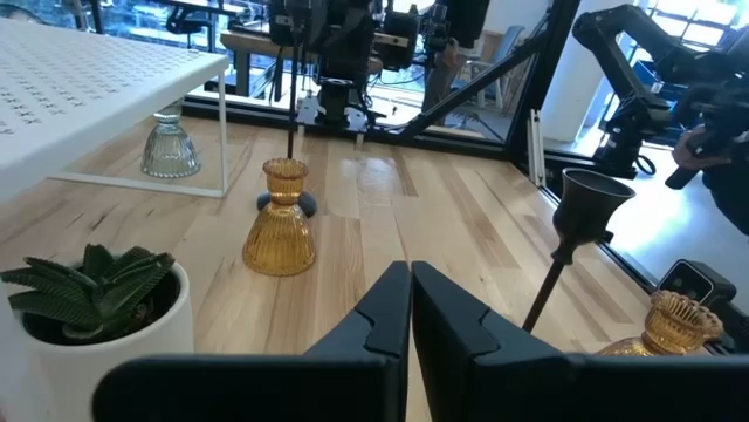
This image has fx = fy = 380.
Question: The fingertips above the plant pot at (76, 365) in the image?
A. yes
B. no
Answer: A. yes

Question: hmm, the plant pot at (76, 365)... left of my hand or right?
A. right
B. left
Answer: B. left

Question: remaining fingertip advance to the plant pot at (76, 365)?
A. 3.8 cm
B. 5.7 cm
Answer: A. 3.8 cm

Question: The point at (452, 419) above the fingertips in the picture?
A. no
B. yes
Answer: A. no

